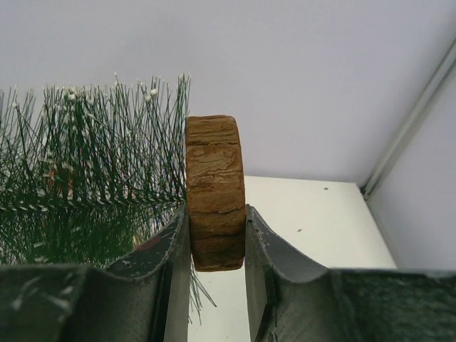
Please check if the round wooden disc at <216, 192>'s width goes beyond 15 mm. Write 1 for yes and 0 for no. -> 1
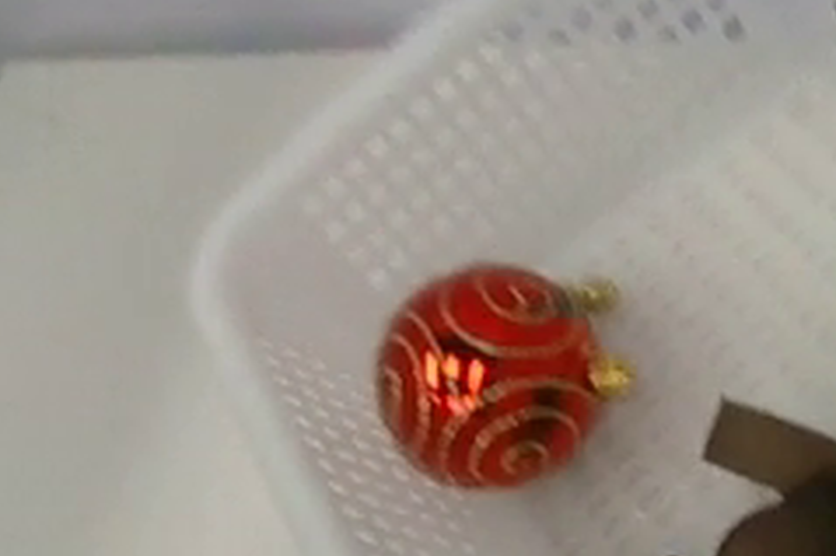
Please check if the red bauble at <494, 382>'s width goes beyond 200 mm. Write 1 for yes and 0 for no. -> 0
